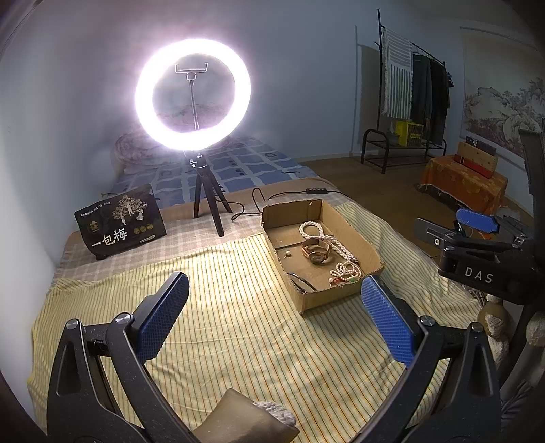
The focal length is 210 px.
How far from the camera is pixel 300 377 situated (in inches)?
8.91

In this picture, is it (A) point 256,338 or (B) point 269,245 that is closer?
(A) point 256,338

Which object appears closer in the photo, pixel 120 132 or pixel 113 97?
pixel 120 132

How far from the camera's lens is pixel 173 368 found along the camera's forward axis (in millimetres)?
227

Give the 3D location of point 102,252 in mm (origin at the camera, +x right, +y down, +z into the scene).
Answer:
(-448, 98, 410)

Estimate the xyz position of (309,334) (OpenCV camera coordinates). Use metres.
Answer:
(0.057, 0.186, 0.288)

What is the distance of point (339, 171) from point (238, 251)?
157.3 centimetres

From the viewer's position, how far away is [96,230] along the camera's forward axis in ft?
1.282

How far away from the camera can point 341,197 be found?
662mm

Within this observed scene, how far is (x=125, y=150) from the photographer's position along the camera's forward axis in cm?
92.6

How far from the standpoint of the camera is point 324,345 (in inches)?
10.61

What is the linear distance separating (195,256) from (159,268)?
0.289 ft

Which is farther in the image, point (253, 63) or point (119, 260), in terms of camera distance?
point (253, 63)

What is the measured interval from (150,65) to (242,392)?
585mm

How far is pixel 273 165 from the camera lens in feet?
3.320

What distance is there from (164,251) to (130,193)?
16.7 centimetres

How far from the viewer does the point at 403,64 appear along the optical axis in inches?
54.17

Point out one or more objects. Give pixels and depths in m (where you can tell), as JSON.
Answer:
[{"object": "small brown cushion", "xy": [238, 419]}, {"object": "box", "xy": [366, 254], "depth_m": 0.376}, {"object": "small earring", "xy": [288, 253], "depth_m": 0.436}, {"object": "blanket", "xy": [238, 341], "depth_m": 0.278}]
